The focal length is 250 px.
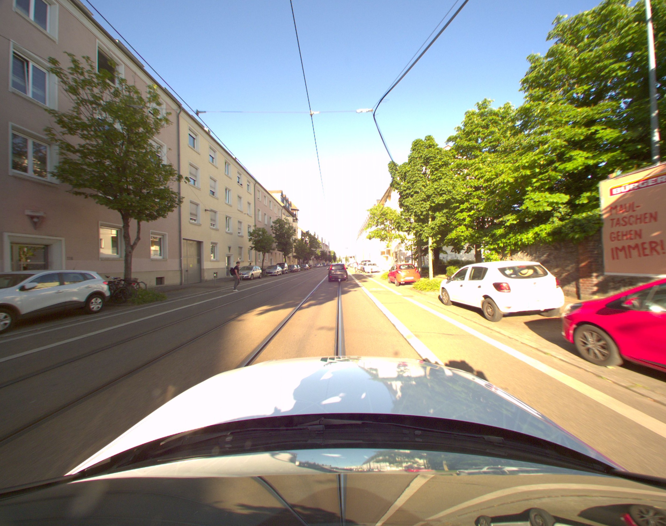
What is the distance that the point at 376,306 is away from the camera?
28.1ft

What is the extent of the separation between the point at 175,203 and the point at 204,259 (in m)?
10.3

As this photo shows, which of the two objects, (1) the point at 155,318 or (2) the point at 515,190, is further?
(2) the point at 515,190

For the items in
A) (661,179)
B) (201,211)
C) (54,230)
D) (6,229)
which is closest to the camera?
(661,179)

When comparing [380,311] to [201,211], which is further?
[201,211]

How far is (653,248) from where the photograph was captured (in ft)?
19.8

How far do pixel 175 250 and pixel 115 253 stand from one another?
15.4 feet

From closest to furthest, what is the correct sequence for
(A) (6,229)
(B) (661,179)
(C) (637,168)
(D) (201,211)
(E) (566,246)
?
(B) (661,179) < (C) (637,168) < (E) (566,246) < (A) (6,229) < (D) (201,211)

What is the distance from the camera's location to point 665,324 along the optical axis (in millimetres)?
2942

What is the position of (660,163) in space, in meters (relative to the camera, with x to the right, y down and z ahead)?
(7.56, -2.26, 5.82)

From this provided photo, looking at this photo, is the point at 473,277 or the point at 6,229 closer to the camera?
the point at 473,277

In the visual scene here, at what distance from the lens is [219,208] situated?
25948mm

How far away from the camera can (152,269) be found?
650 inches

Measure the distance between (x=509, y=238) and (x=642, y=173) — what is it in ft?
14.9

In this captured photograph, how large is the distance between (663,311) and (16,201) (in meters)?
17.8

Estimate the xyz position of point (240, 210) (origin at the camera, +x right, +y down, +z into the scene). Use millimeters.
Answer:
(-12211, -6368, 31415)

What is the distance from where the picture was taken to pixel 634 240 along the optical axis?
642cm

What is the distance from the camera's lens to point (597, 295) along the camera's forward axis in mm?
3846

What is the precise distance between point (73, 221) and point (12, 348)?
9687 millimetres

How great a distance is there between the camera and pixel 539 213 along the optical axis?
9365mm

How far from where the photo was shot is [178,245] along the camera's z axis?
62.8 feet

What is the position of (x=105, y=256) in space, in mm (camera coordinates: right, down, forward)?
(-12223, -236, 13096)

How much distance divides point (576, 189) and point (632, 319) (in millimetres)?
8561
